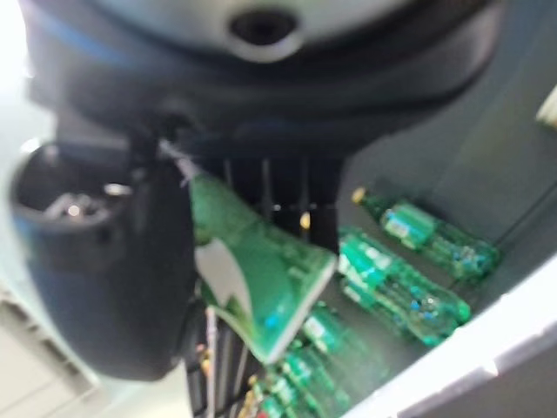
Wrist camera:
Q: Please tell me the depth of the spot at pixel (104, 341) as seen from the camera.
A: about 6.8 cm
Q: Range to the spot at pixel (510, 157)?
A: about 35.6 cm
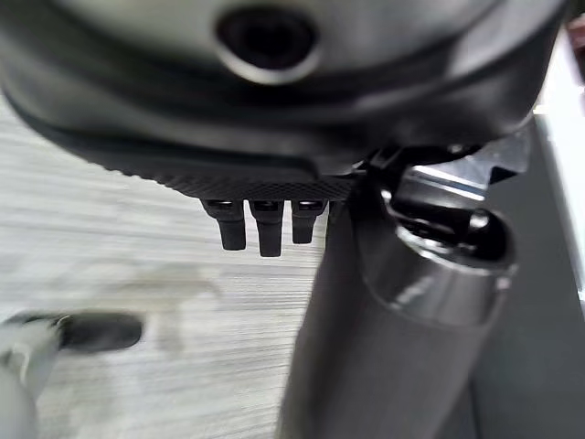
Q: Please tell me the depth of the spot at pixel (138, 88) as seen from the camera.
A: about 4.7 cm
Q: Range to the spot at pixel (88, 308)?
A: about 51.7 cm
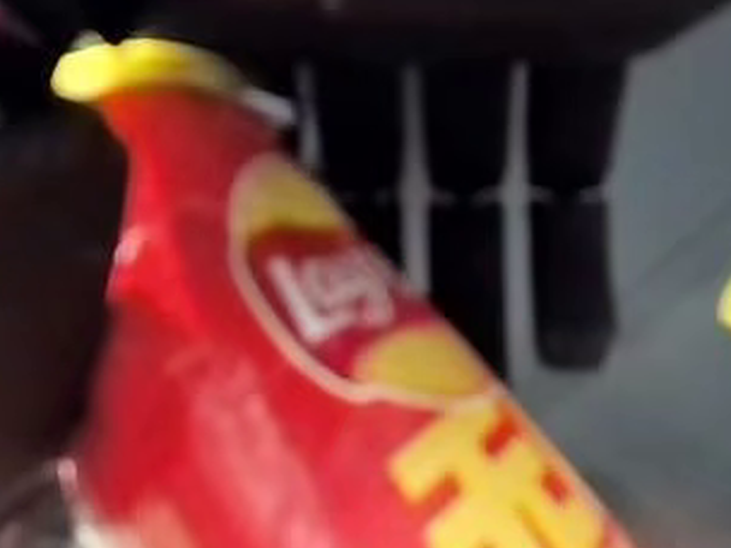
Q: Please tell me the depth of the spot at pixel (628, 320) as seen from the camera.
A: about 56.1 cm
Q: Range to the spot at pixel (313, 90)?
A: about 11.5 cm
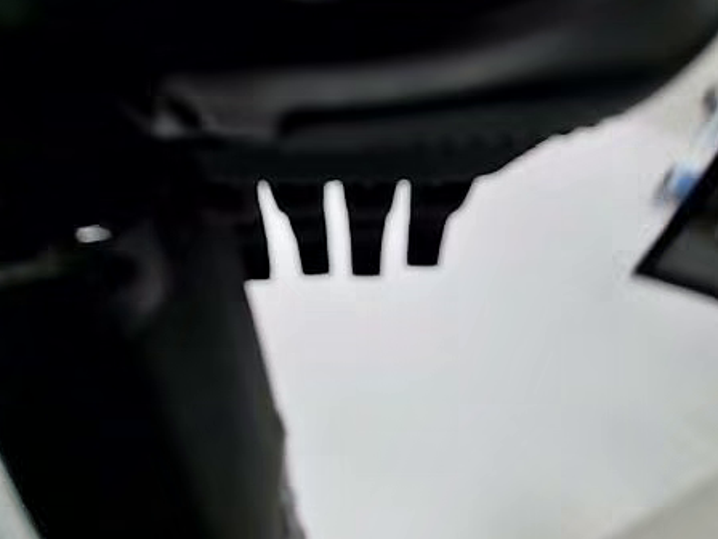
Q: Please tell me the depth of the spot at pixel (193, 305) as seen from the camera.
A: about 6.6 cm
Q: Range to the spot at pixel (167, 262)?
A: about 6.3 cm
